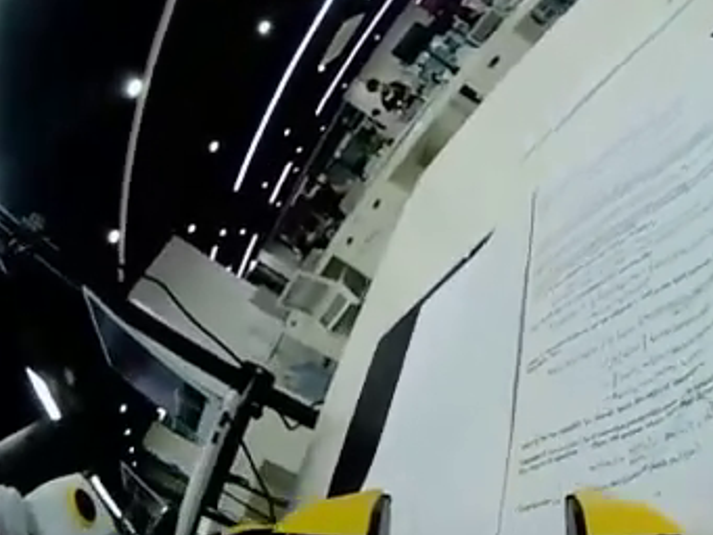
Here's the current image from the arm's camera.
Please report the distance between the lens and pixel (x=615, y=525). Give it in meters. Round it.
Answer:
0.07 m
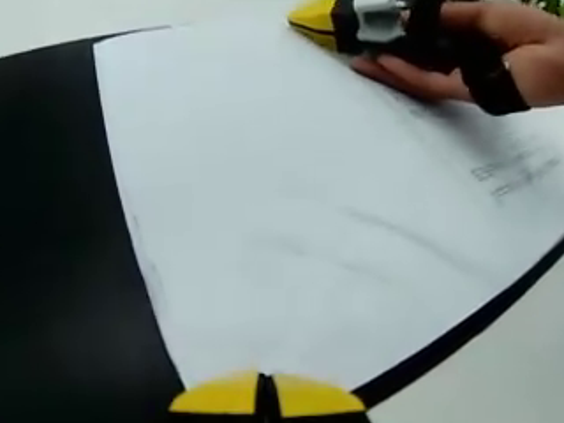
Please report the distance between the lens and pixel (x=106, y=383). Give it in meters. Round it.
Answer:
0.11 m
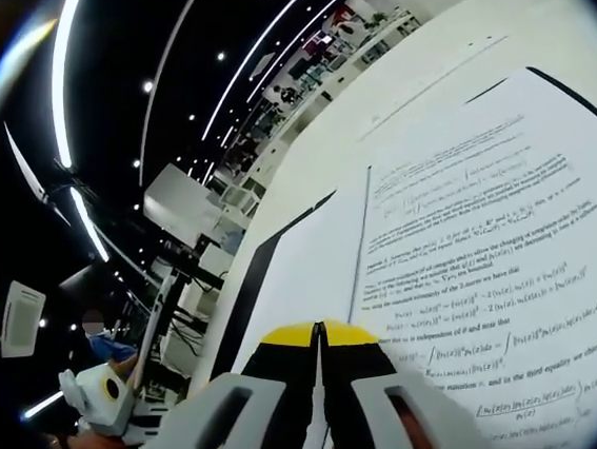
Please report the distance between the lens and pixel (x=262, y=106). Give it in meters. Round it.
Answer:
4.93 m
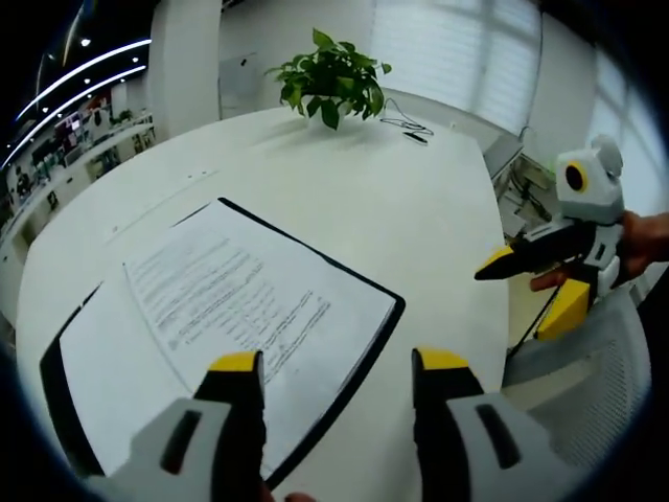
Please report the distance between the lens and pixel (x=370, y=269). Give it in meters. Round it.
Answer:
0.25 m
